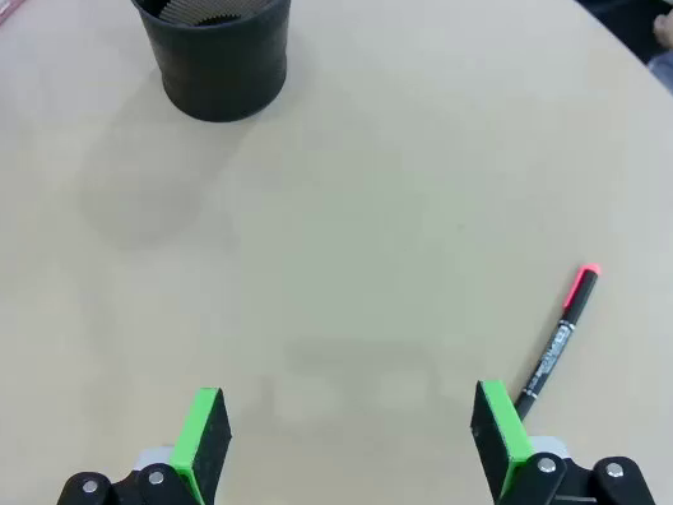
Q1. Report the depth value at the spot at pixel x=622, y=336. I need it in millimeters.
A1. 292

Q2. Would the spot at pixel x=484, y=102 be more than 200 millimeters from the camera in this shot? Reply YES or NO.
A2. YES

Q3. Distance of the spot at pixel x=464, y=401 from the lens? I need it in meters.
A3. 0.268

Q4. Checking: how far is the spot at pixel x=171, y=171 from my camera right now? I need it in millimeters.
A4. 267

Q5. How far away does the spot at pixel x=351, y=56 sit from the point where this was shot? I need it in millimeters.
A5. 297

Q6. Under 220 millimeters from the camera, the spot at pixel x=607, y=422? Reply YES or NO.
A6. NO

